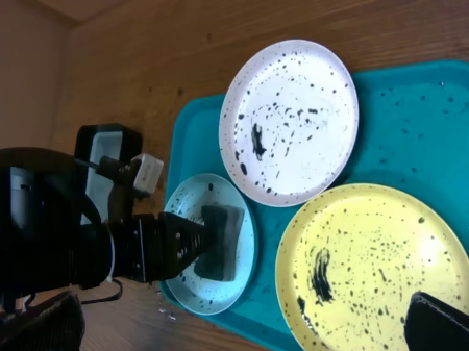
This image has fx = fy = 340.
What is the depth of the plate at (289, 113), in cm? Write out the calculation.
Real size ≈ 18.4 cm
Edge pixels: (288, 41), (288, 205)
Apparent size = 205 - 41 = 164 px
Depth = focal length × real size / apparent size = 340 × 18.4 / 164 = 38.1 cm
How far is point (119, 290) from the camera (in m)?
0.607
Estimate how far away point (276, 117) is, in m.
0.402
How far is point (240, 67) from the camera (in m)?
0.476
